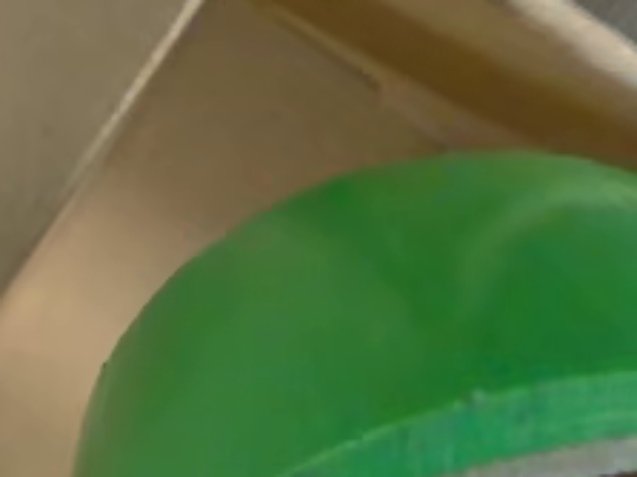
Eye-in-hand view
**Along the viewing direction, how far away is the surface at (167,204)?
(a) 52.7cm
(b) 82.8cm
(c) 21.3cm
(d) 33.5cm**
c

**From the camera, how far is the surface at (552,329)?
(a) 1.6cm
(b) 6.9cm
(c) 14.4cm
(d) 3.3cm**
b

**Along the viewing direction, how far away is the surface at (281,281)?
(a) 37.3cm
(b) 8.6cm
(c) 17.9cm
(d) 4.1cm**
b

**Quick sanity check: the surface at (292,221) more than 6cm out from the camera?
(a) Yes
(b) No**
a

